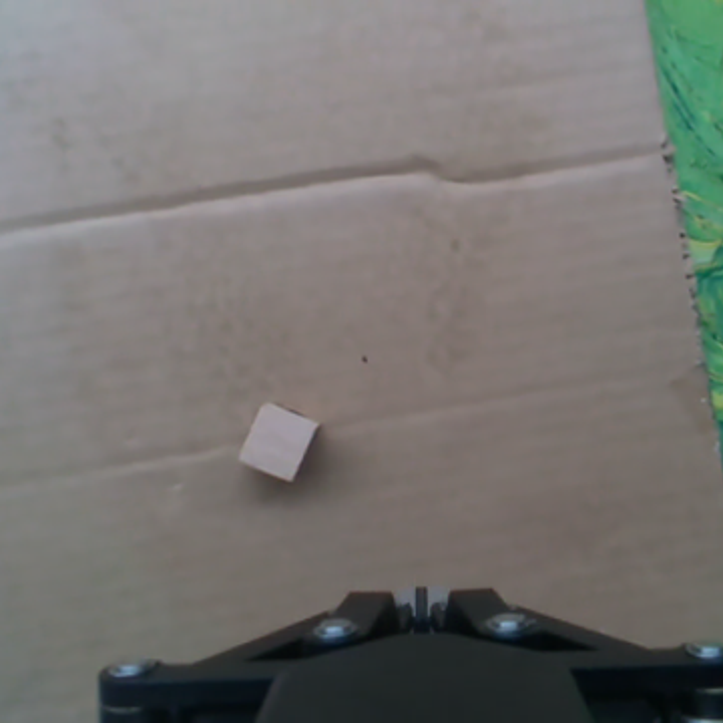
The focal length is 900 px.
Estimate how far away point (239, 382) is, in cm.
31.8
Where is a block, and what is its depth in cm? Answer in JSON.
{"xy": [282, 432], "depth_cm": 30.3}
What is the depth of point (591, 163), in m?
0.324
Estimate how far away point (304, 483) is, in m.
0.320
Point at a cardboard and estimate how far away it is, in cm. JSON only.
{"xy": [219, 207], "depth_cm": 31.7}
